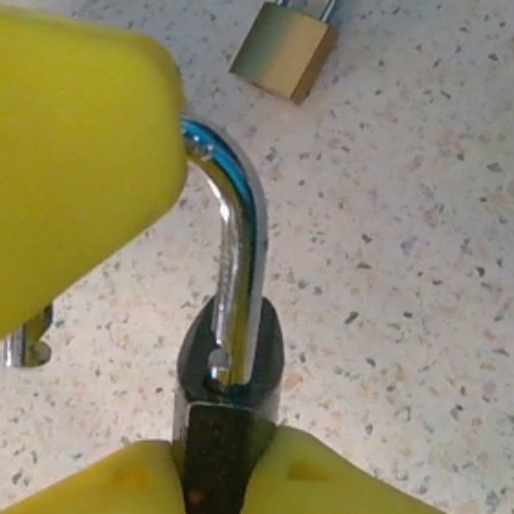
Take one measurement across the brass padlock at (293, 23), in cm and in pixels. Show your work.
Physical size ≈ 2.4 cm
Opposite edges: (262, 7), (332, 44)
Size in pixels = √((332 - 262)² + (44 - 7)²) = 79 px
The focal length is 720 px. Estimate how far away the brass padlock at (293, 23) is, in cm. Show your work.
Distance from the camera = focal length × physical size / size in pixels = 720 × 2.4 / 79 = 21.9 cm
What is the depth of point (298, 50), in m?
0.208
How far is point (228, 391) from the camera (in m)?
0.081
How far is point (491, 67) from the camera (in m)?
0.188
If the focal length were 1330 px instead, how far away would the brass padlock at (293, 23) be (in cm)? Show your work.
Distance from the camera = focal length × physical size / size in pixels = 1330 × 2.4 / 79 = 40.4 cm
